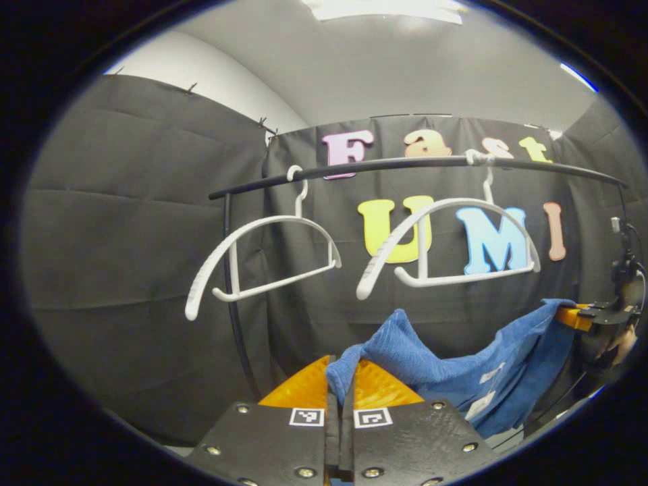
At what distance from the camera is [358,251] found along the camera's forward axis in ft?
2.95

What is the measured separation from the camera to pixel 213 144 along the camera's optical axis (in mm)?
867

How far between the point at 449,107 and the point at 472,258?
90.79 inches

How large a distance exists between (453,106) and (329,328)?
9.065 feet

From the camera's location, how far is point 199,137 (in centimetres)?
78.9

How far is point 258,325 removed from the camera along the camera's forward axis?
3.021ft

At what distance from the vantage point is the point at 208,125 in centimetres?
83.4

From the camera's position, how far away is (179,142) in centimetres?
69.2

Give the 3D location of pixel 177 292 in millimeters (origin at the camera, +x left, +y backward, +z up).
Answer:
(557, -662, -209)

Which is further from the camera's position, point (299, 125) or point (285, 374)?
point (299, 125)

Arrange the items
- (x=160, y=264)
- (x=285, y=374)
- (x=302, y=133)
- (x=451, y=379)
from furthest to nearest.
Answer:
(x=302, y=133) > (x=285, y=374) > (x=160, y=264) > (x=451, y=379)

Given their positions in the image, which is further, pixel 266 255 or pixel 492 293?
pixel 266 255

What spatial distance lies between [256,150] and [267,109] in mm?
990

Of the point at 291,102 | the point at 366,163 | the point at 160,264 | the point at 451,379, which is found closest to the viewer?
the point at 451,379

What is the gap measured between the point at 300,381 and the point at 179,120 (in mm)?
1150

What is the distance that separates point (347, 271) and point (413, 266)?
0.897 feet

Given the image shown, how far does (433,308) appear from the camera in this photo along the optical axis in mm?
710

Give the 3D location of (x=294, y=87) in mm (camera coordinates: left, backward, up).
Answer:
(352, -1779, 1957)

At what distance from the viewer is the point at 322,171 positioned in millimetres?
319

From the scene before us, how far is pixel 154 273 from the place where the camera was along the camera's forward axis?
588 mm

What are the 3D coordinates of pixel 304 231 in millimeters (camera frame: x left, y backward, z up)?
(90, -994, 59)

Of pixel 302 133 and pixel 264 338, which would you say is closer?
pixel 264 338

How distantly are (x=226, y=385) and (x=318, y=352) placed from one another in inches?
19.15
